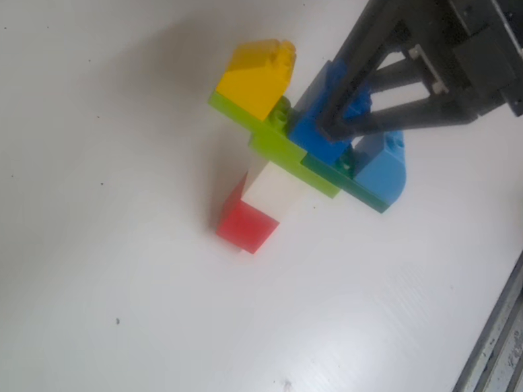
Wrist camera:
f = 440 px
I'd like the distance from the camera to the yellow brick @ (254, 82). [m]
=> roughly 0.240 meters
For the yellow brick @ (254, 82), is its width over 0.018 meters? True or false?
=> true
